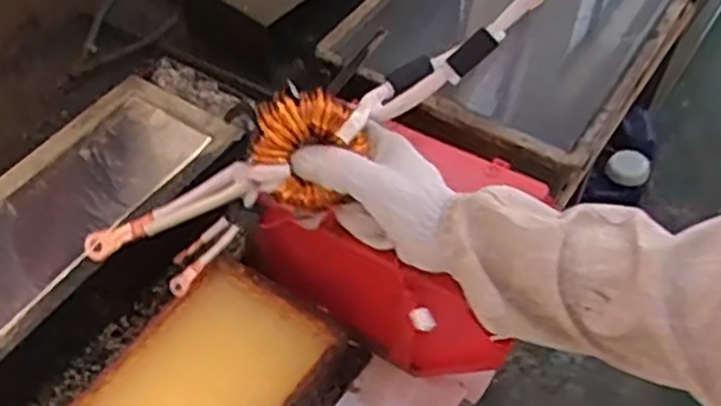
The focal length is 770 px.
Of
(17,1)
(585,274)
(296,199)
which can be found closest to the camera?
(585,274)

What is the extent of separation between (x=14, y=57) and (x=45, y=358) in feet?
1.48

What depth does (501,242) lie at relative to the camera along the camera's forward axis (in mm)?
489

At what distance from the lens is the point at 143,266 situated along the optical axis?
0.60 m

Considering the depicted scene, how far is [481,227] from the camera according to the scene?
0.49m

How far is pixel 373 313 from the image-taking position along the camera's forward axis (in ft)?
2.01

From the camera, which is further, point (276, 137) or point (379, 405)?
point (379, 405)

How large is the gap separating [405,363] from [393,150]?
18.5 cm

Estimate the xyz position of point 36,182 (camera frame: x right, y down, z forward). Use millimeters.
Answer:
(-279, -17, 639)

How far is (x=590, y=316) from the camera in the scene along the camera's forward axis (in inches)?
18.84

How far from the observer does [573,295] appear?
0.48m

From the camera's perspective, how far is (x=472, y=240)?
49.5 cm

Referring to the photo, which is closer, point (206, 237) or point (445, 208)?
point (445, 208)

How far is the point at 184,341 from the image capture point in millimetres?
572

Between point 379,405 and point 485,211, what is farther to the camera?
point 379,405

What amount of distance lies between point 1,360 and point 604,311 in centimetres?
40.4

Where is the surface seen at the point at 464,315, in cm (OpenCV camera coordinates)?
(7.2, 7.9, 54.2)

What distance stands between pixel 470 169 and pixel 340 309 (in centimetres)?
15.7

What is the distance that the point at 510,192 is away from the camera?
1.707 feet

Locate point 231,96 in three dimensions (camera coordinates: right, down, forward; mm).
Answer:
(-120, -98, 702)

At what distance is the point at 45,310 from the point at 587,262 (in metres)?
0.38

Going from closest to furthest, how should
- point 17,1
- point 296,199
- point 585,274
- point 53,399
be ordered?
point 585,274
point 296,199
point 53,399
point 17,1

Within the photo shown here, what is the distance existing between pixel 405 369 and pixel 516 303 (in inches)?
5.74
